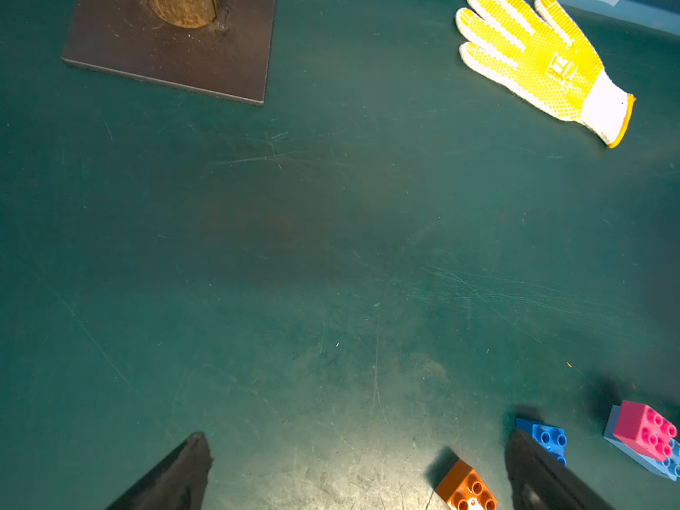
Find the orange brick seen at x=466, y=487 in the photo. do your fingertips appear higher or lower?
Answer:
In the photo, the fingertips appear higher than the orange brick seen at x=466, y=487.
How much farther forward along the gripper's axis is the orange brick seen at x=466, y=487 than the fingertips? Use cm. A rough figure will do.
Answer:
Around 6 centimetres forward.
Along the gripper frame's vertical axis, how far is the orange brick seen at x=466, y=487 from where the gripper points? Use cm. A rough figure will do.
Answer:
Move 15 centimetres down.
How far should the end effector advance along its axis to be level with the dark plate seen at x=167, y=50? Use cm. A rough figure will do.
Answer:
Around 23 centimetres to go.
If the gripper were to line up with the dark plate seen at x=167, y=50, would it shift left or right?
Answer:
Looks like left.
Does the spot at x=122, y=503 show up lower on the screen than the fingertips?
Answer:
Yes.
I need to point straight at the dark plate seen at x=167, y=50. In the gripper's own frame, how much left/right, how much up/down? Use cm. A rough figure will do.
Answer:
Go 16 centimetres left and 12 centimetres up.
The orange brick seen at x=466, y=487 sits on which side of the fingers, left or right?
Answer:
Looks like right.
